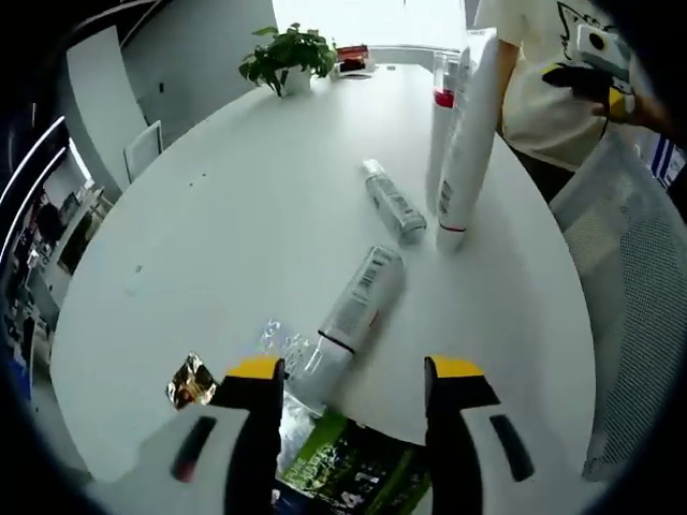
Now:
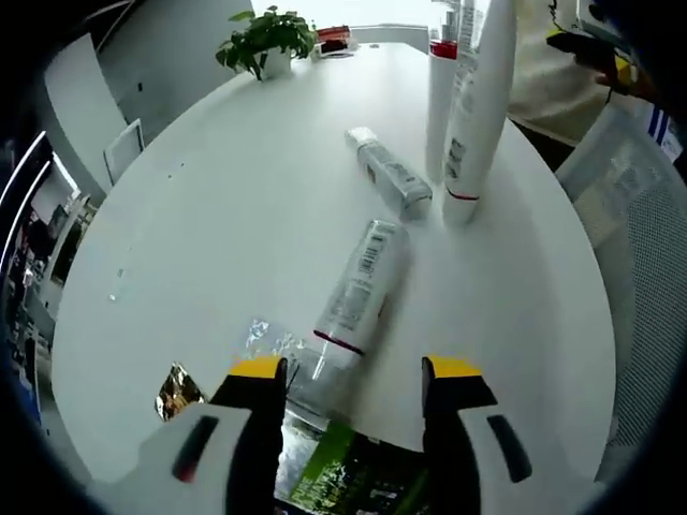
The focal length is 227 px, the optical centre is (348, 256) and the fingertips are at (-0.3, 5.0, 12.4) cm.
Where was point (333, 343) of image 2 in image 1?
[333, 342]
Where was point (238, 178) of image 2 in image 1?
[257, 194]
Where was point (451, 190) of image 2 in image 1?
[442, 223]
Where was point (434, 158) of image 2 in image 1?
[431, 190]
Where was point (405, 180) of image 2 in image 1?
[404, 212]
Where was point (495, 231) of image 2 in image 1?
[481, 258]
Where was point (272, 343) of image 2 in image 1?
[282, 341]
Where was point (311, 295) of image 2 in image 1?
[317, 303]
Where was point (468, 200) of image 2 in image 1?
[456, 231]
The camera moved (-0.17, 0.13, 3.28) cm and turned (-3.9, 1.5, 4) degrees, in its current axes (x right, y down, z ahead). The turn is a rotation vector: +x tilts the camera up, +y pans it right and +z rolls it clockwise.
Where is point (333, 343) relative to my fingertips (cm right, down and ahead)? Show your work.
In image 1: (333, 342)
Lens distortion: small
Without the rotation = (333, 342) rotated by (3.9, -1.5, -4) degrees = (333, 326)
Parallax in y = 326 - 343 = -17 px
Pixels from centre = 326 - 256 = 70 px
Depth = (focal length · move down - pixels from centre · move ahead) / parallax = (227 · 0.13 - 70 · 3.28) / (-17) = (29.51 - 229.6) / (-17) = -200.09 / (-17) = 11.8 cm
Right of the camera ≈ -0.8 cm
Down from the camera ≈ 4.7 cm
From the fingertips = (right, down, depth) - fingertips = (-0.8, 4.7, 11.8) - (-0.3, 5.0, 12.4) = (-0.5, -0.3, -0.6) cm
Between the fingers? yes
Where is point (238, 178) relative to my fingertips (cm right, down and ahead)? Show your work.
In image 1: (257, 194)
Lens distortion: too large to triangulate
Depth ≈ 24.7 cm
Right of the camera ≈ -13.6 cm
Down from the camera ≈ -9.7 cm
From the fingertips = (right, down, depth) - fingertips = (-13.6, -9.7, 24.7) - (-0.3, 5.0, 12.4) = (-13.3, -14.7, 12.3) cm
Between the fingers? no
